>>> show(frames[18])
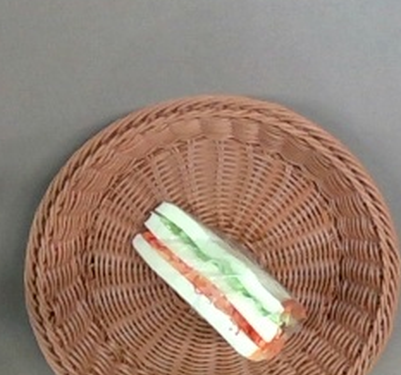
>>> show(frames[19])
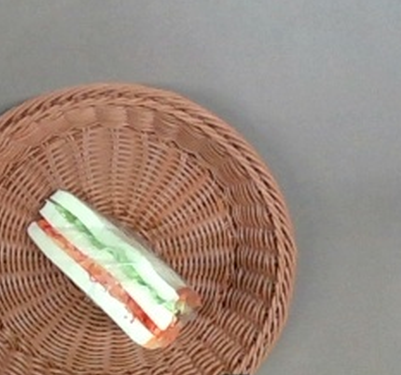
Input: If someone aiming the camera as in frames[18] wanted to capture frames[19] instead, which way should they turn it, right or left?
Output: Right
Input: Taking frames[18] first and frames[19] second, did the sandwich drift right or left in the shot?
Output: Left
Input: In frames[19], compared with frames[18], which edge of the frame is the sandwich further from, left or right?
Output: Right
